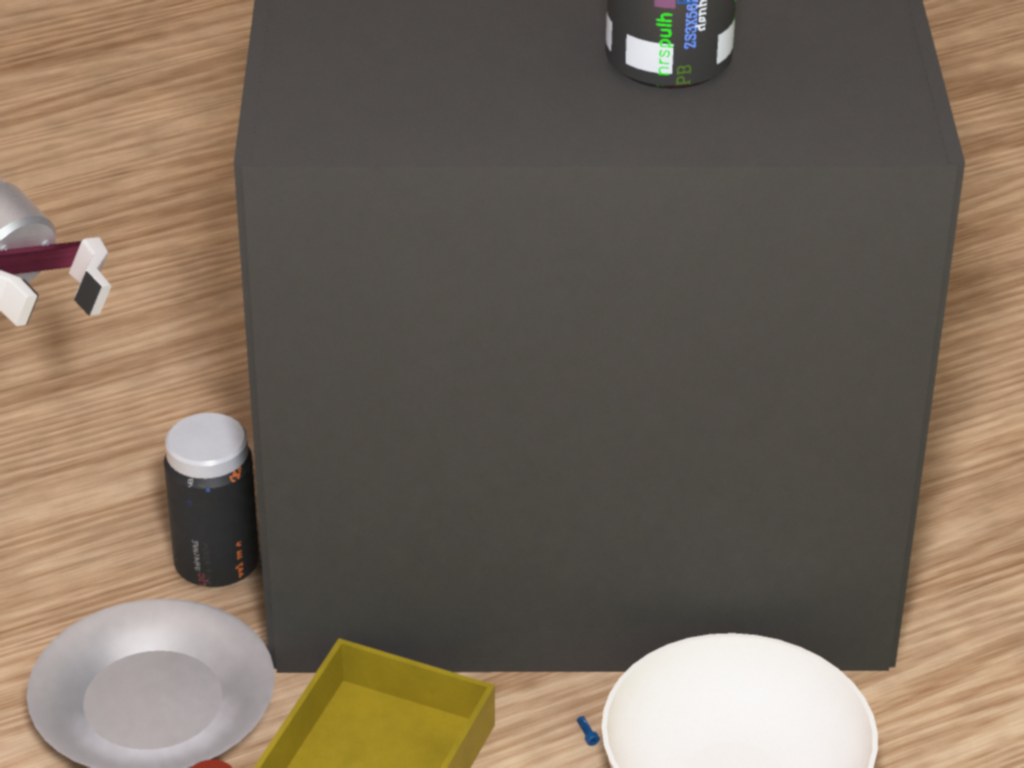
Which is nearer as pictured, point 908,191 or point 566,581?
point 908,191

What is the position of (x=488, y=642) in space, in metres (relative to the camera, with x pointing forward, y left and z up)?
(1.748, 0.016, -0.172)

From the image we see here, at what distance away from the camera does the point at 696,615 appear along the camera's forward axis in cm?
173.4

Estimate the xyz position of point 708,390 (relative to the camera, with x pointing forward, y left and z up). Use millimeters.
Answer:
(1615, -121, -4)

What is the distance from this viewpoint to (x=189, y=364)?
6.639ft

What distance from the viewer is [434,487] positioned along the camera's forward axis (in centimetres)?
166.2

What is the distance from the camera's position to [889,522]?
168.5 cm

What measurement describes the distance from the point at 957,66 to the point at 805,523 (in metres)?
0.813

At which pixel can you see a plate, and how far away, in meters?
(150, 685), 1.747 meters

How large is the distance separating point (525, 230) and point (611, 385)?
12.9cm

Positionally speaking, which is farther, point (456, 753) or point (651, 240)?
point (456, 753)

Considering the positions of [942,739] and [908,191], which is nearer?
[908,191]

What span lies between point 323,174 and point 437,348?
143 mm

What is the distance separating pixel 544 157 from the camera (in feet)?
4.978

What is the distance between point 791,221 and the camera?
5.039 ft

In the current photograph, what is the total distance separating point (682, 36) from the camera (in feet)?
5.074

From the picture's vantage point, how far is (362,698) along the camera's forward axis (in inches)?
68.53

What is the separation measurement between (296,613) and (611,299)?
0.327 meters

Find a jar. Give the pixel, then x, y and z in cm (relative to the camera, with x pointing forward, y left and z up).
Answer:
(211, 500), at (177.0, 20.3, -7.9)
